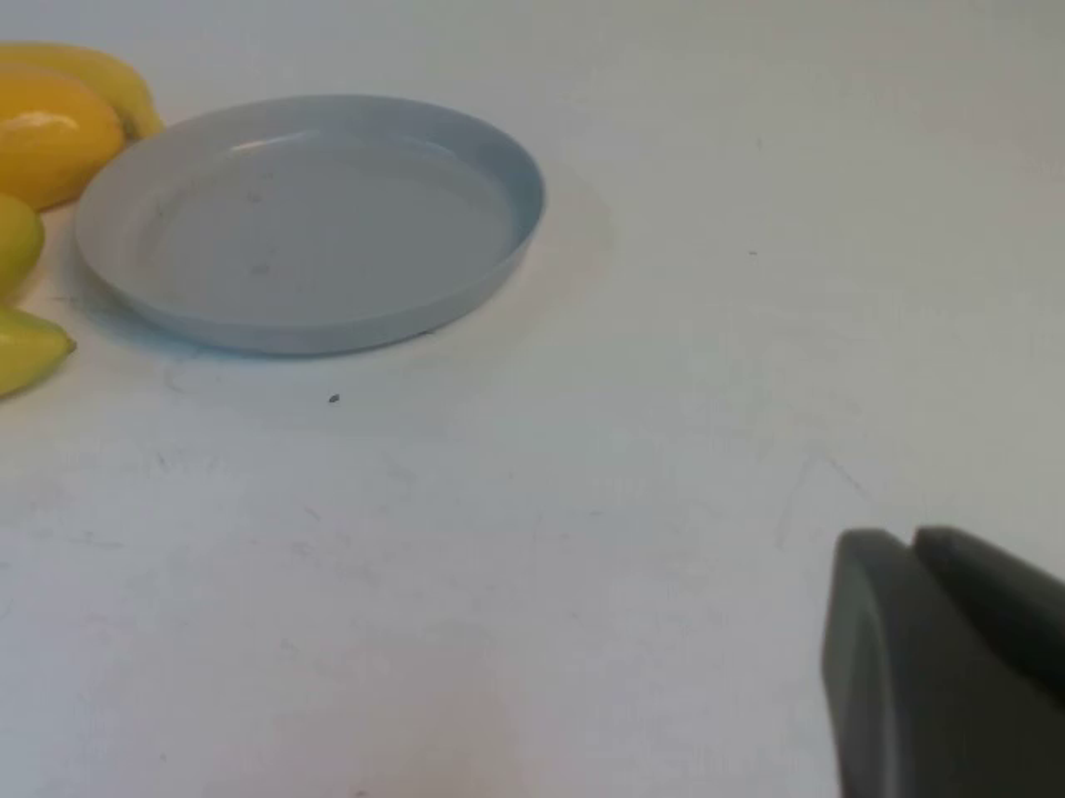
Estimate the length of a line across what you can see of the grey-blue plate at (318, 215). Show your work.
True size ~ 18.8 cm
Edge pixels: (72, 226), (538, 226)
Size in the image = 538 - 72 = 466 px
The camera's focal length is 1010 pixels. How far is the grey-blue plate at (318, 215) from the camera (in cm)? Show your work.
Distance = focal length * true size / size in the image = 1010 * 18.8 / 466 = 40.7 cm
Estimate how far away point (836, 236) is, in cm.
44.9
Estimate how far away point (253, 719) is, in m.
0.265
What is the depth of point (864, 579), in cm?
10.6
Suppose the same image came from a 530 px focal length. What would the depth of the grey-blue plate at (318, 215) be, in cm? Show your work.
Distance = focal length * true size / size in the image = 530 * 18.8 / 466 = 21.4 cm
